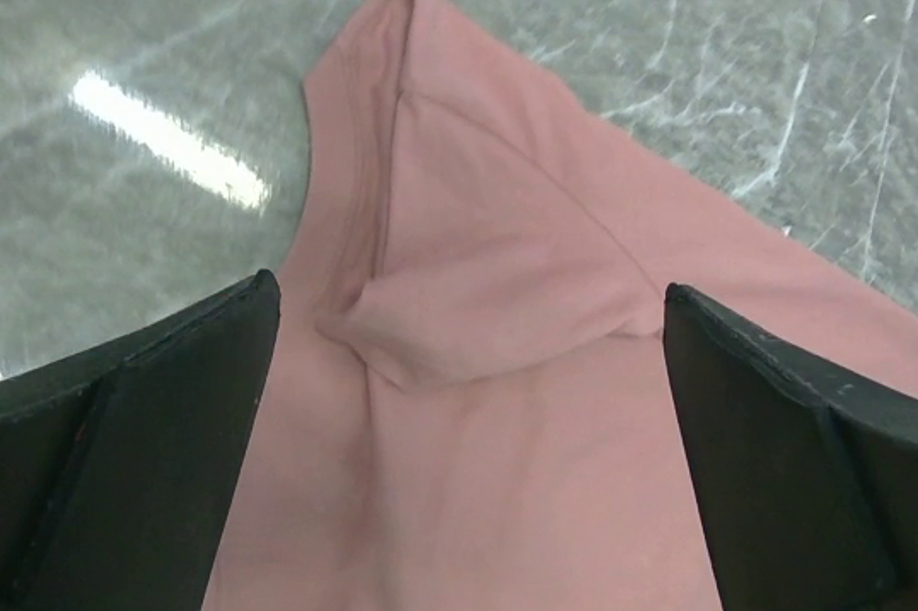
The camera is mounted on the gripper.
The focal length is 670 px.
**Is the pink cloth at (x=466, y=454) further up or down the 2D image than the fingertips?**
down

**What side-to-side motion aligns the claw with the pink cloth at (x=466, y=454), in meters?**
left 0.010 meters

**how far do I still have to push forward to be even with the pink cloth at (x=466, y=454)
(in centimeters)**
4.7 centimeters

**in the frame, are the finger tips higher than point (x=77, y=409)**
yes

